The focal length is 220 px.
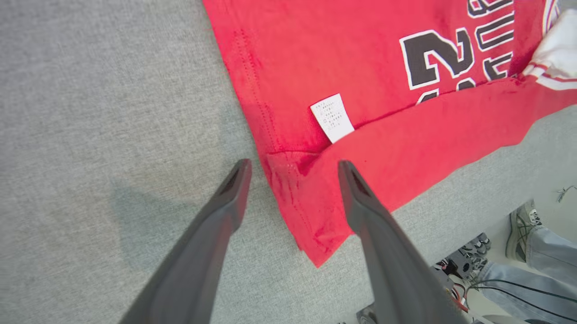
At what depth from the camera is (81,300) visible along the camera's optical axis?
14.1cm

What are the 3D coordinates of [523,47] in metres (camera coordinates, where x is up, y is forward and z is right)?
(0.116, 0.221, 0.253)

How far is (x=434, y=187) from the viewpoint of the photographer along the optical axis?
0.22 meters

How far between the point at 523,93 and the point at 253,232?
12.14 inches

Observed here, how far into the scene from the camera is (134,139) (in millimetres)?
139

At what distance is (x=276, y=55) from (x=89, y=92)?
0.396ft

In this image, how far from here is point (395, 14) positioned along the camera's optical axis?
0.590 feet

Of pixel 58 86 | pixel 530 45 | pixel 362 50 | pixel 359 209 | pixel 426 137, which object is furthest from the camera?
pixel 530 45

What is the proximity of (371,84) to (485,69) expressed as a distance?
0.447 ft

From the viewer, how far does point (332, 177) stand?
0.17m

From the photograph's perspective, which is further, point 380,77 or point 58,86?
point 380,77

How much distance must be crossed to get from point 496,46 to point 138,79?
324 mm

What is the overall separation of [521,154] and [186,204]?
1.284 ft

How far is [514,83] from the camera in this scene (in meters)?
0.21

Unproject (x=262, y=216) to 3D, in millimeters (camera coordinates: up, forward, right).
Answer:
(-47, 170, -20)

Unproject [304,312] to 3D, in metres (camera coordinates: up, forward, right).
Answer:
(-0.146, 0.201, 0.015)

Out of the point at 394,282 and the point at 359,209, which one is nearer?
the point at 394,282

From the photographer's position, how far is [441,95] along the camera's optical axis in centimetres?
19.9

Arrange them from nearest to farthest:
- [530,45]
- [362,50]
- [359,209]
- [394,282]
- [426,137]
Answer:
[394,282] < [359,209] < [362,50] < [426,137] < [530,45]

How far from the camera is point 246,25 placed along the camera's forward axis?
0.15m

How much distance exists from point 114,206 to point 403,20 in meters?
0.26

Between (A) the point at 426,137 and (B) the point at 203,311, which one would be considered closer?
(B) the point at 203,311

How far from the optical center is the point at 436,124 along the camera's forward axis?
200 mm
